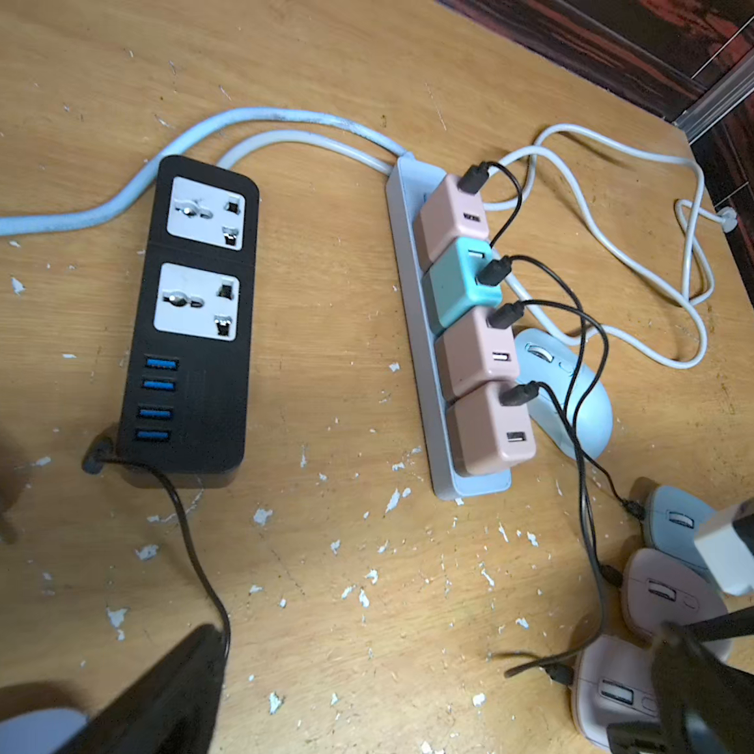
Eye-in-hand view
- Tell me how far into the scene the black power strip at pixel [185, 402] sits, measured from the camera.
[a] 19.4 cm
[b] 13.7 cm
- a
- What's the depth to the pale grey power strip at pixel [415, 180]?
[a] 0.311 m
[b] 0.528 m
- a
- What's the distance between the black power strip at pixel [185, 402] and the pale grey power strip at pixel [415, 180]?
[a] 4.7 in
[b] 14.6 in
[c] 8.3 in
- c
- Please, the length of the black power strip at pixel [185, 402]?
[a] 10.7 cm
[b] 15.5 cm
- b
